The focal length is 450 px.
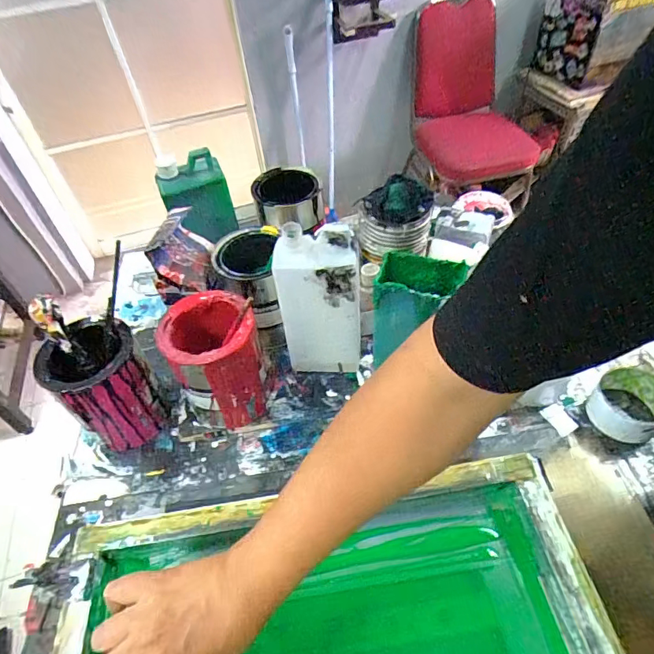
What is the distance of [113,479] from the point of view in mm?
564

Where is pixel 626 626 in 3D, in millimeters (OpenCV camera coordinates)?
(477, 477, 718)

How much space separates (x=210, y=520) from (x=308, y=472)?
19.0cm

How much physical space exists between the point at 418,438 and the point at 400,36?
6.433 feet

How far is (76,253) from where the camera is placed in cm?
206.8

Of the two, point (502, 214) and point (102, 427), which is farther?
point (502, 214)

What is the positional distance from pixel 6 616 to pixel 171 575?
4.213ft

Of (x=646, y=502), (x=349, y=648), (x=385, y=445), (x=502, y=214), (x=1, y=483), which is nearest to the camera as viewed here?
(x=385, y=445)

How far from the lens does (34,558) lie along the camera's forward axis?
53.36 inches

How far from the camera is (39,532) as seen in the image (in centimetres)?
137.1

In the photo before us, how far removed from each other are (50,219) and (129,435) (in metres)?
1.77

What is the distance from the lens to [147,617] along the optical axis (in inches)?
13.35

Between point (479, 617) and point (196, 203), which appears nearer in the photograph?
point (479, 617)

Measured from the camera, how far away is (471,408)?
1.047 feet

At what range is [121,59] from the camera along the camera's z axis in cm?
159.6

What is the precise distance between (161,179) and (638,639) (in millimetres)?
994

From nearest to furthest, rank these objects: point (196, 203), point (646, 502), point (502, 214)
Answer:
point (646, 502)
point (196, 203)
point (502, 214)

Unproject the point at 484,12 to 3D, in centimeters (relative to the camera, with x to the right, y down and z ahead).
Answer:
(70.0, -139.6, 200.5)

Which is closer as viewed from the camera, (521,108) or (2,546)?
(2,546)

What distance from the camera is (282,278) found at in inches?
19.84

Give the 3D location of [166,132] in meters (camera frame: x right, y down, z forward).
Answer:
(-0.718, -0.867, 2.012)

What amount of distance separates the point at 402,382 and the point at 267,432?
31.1 centimetres

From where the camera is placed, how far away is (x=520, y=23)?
185.6 cm
